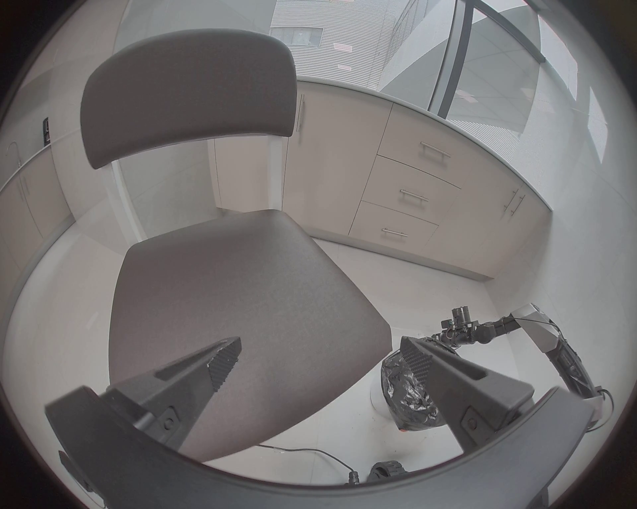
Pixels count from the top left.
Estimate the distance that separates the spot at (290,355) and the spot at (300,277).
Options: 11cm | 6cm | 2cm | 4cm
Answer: 11cm
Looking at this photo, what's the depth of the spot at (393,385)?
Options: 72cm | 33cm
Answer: 33cm
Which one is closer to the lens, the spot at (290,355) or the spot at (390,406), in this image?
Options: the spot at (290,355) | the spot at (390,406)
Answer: the spot at (290,355)
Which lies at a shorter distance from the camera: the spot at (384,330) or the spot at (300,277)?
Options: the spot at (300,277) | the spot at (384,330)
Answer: the spot at (384,330)
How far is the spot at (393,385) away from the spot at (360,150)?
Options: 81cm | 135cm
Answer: 81cm
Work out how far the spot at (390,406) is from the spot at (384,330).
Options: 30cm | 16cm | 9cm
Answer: 30cm
